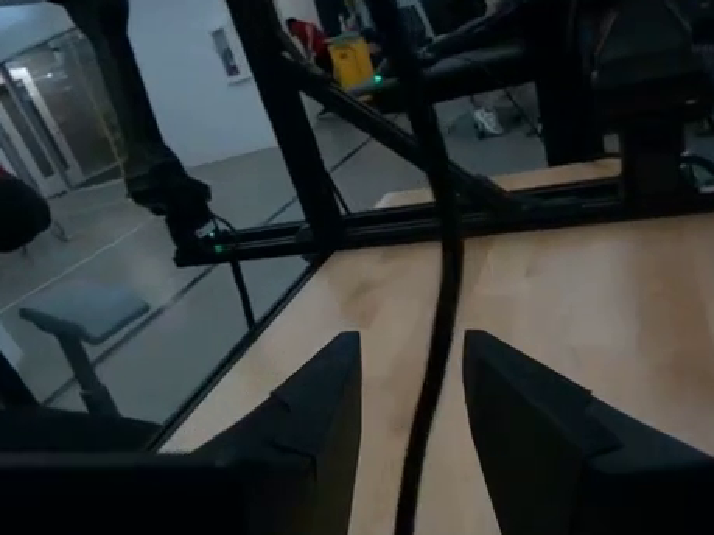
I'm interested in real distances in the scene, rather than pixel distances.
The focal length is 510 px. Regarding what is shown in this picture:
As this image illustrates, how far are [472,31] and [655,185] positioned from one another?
55.1 centimetres

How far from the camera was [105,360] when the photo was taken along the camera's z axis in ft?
7.67

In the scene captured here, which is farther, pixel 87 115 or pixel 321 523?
pixel 87 115

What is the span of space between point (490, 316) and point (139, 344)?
2276mm

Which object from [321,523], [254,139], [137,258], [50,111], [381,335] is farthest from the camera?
[254,139]

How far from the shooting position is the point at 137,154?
71.4 centimetres

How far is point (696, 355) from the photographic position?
306mm

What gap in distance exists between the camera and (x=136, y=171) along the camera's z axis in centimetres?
70.9

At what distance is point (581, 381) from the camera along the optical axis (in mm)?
317

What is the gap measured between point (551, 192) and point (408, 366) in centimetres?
27.3

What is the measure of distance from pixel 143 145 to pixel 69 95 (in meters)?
4.43

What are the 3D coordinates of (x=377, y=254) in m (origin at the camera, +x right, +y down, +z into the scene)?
(0.024, -0.015, 0.587)

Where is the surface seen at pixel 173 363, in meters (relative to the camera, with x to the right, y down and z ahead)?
(-0.762, 0.397, 2.108)

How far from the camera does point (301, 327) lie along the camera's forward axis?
0.49 meters

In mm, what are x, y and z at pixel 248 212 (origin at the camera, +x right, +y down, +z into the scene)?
(-737, -374, 3443)

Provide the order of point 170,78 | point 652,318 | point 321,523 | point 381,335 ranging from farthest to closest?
point 170,78
point 381,335
point 652,318
point 321,523

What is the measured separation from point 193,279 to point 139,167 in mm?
2316

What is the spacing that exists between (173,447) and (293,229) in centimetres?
36.6

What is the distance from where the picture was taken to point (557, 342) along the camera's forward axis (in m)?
0.35

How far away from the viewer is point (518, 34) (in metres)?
0.83

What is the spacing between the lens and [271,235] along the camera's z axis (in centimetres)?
70.6

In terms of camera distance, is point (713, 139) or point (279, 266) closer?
point (713, 139)

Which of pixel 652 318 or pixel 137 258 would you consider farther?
pixel 137 258
